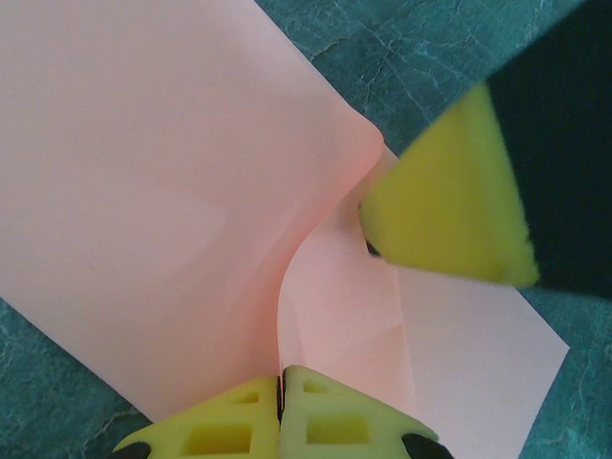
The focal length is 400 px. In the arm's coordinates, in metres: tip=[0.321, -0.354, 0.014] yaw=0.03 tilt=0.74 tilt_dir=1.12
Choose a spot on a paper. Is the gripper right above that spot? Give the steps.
Paper: pixel (158, 154)
Where the gripper would land: (283, 389)
Error right in the picture ≈ -0.031 m
Error up in the picture ≈ 0.056 m
Picture right, in the arm's axes = (cos(yaw), sin(yaw)) = (cos(0.03), sin(0.03)) = (1.000, 0.030)
Picture up, in the arm's axes = (-sin(yaw), cos(yaw)) = (-0.030, 1.000)
Move = error right × picture right + error up × picture up = -0.031 × (1.000, 0.030) + 0.056 × (-0.030, 1.000) = (-0.033, 0.055) m
Target = tip + move = (0.321, -0.354) + (-0.033, 0.055) = (0.288, -0.299) m
Length of the move = √((-0.033)² + 0.055²) = 0.064 m
Lined up (within 0.02 m)? 0.064 ≥ 0.02, so no
